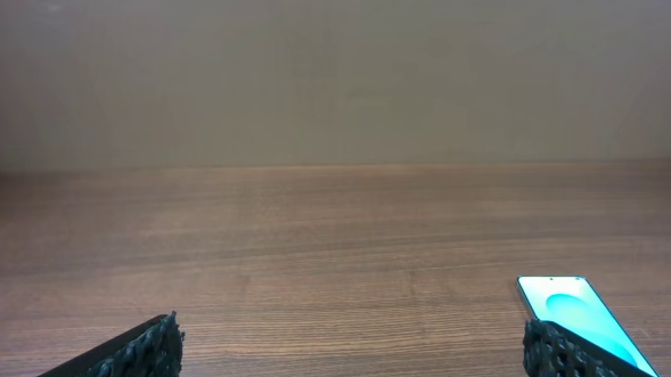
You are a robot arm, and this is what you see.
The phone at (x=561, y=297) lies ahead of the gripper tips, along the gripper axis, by 0.198 m.
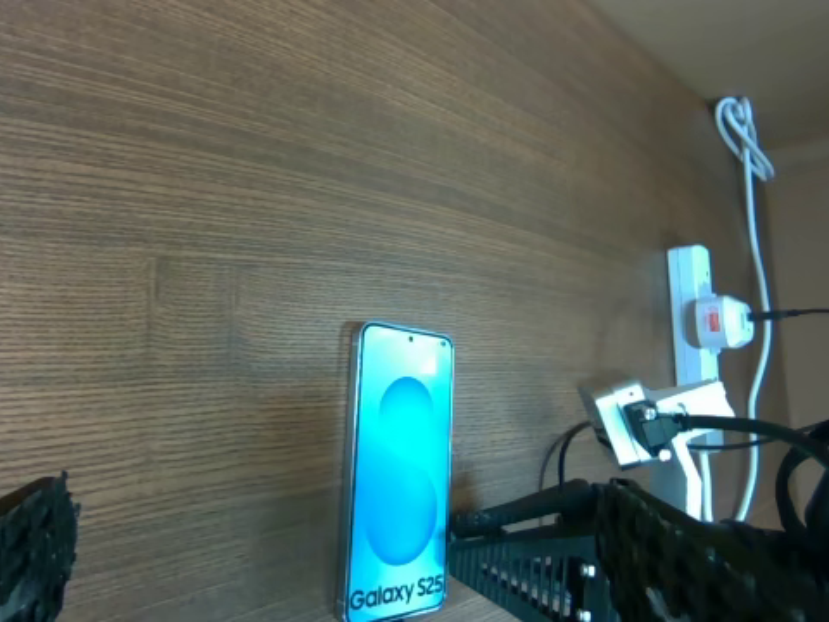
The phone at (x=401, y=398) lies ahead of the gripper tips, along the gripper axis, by 0.171 m.
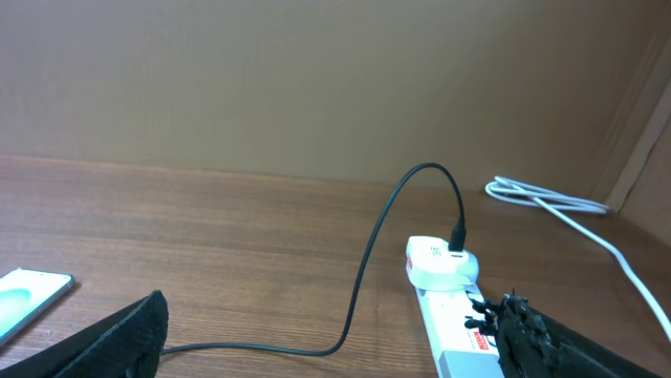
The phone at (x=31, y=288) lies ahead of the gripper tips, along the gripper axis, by 0.178 m.
